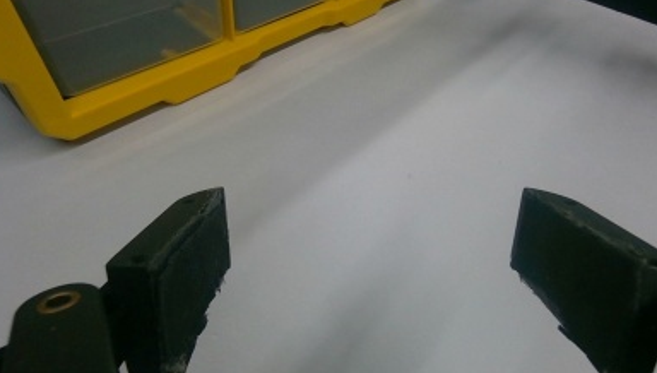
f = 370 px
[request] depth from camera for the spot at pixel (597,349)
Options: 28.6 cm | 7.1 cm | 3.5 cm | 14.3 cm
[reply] 7.1 cm
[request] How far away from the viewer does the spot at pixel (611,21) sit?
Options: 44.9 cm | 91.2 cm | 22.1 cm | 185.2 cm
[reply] 44.9 cm
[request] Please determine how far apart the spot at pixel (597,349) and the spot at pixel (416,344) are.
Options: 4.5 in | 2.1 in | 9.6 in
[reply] 4.5 in
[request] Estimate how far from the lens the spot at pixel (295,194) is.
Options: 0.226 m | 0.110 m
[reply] 0.226 m
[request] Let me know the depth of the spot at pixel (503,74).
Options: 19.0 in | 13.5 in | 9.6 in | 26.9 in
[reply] 13.5 in
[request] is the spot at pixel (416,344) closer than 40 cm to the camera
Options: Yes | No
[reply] Yes
